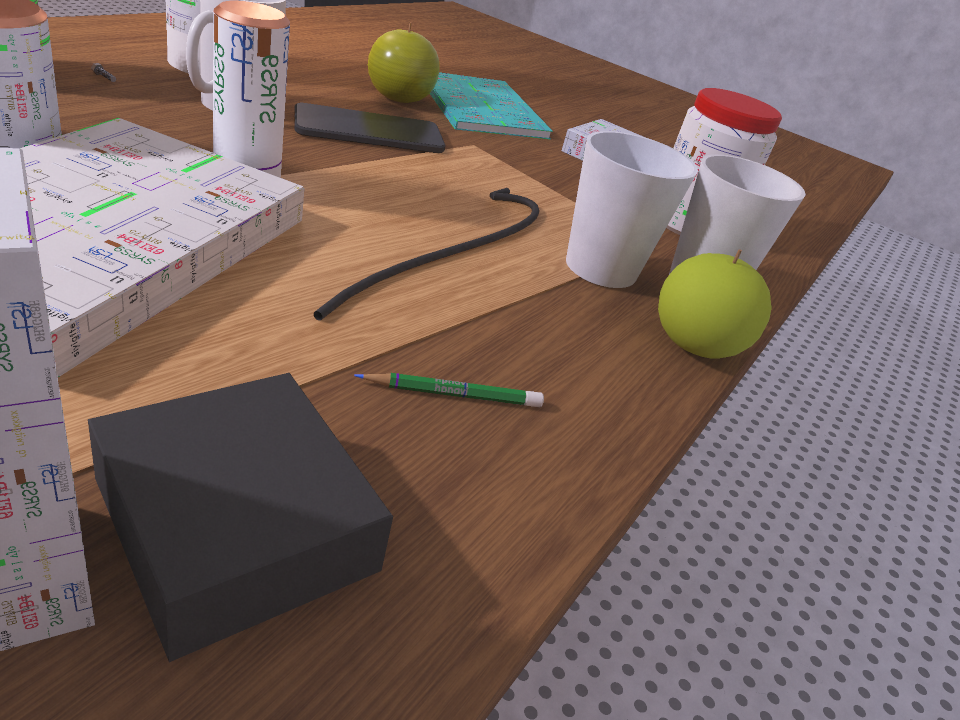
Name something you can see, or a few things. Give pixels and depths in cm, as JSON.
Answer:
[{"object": "can", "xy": [249, 83], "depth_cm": 53.4}]

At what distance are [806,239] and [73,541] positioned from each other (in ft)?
2.462

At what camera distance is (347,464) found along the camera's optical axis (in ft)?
1.072

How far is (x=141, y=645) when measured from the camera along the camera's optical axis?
11.07 inches

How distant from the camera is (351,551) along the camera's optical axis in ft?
1.005

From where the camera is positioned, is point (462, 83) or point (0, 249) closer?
point (0, 249)

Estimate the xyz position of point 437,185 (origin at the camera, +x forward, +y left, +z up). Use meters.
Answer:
(0.685, 0.040, 0.163)

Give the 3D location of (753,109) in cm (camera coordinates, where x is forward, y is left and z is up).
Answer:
(66.5, -24.8, 22.7)

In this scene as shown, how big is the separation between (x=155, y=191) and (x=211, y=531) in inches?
12.15

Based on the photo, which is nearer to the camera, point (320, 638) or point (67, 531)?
point (67, 531)

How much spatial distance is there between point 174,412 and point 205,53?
1.623ft

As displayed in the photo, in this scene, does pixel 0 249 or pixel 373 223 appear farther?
pixel 373 223

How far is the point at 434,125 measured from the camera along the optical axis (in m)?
0.790

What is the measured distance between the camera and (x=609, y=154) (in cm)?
59.9

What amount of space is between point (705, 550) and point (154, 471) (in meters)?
1.131

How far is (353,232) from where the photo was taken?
1.892 ft

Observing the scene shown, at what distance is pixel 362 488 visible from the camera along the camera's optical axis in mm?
317

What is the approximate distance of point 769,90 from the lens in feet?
9.362
